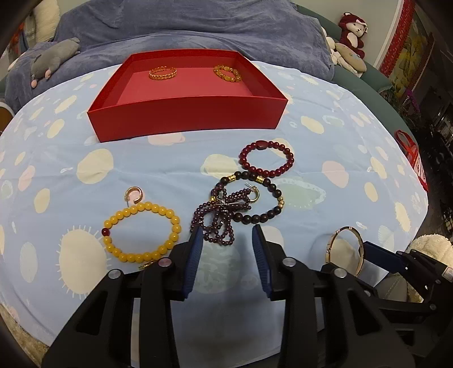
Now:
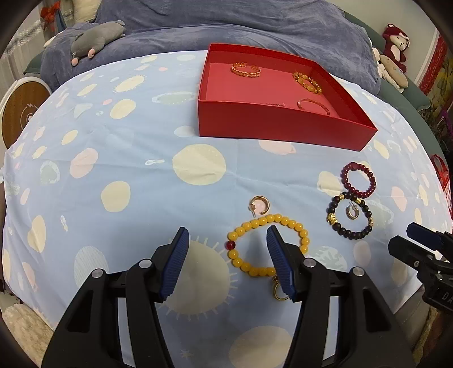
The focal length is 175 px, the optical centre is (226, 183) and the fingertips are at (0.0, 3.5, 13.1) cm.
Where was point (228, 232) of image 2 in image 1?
[104, 221]
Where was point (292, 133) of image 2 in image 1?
[188, 123]
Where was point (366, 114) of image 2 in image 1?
[276, 87]
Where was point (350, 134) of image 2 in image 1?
[257, 110]
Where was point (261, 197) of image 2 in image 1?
[135, 187]
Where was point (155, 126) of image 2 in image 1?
[72, 140]
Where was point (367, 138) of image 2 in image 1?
[279, 111]
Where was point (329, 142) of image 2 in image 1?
[233, 124]
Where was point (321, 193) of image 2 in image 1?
[206, 177]
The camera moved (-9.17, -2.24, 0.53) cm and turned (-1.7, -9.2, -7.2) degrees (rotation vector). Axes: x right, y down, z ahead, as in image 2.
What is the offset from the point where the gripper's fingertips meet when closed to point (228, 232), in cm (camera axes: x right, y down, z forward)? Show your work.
Match in image 1: (104, 221)
Lens distortion: too large to triangulate
Depth ≈ 13.9 cm
Right of the camera = (x − centre x) × depth / focal length = (228 − 226) × 13.9 / 175 = 0.2 cm
Down from the camera = (y − centre y) × depth / focal length = (232 − 183) × 13.9 / 175 = 3.9 cm
Offset = (right, down, depth) − fingertips = (0.2, 3.9, 13.9) − (0.0, 3.5, 13.1) = (0.2, 0.4, 0.8) cm
If I closed now, would that point be between the fingertips? maybe
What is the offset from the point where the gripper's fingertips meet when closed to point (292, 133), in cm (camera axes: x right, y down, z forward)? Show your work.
Match in image 1: (188, 123)
Lens distortion: too large to triangulate
Depth ≈ 18.5 cm
Right of the camera ≈ 7.5 cm
Down from the camera ≈ -5.8 cm
Offset = (right, down, depth) − fingertips = (7.5, -5.8, 18.5) − (0.0, 3.5, 13.1) = (7.5, -9.3, 5.4) cm
If I closed now, would that point be between the fingertips? no
